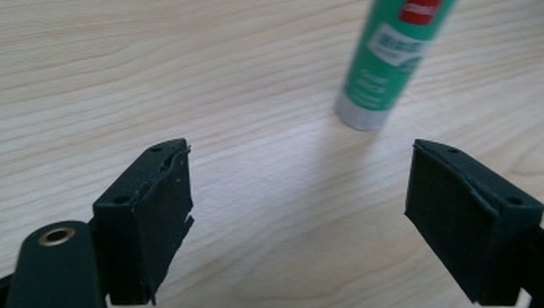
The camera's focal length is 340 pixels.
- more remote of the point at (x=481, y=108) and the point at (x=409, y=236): the point at (x=481, y=108)
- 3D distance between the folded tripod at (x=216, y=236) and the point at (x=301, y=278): no folded tripod in this image
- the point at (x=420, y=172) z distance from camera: 88 millimetres
